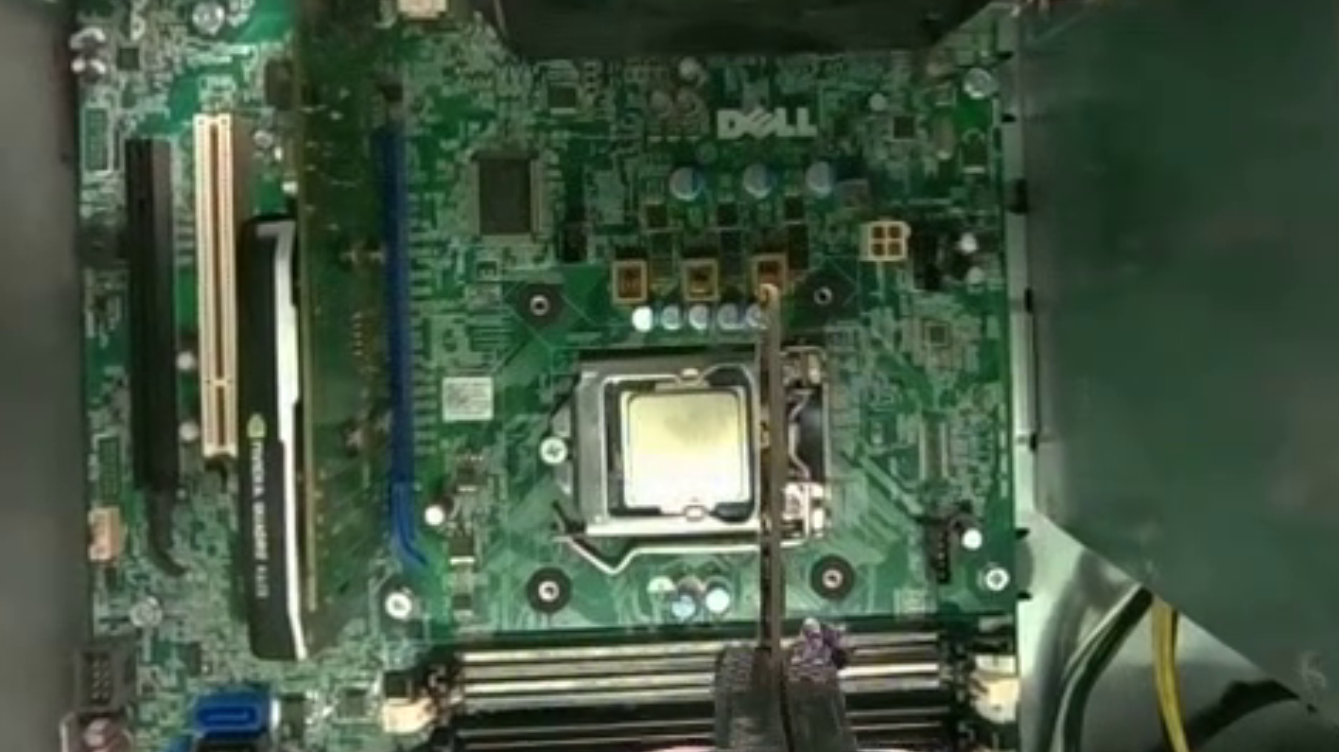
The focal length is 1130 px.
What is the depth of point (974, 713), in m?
0.290
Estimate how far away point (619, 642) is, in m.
0.296
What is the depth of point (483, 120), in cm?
29.7
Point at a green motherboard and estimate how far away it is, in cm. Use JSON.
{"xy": [529, 253], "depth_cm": 29.7}
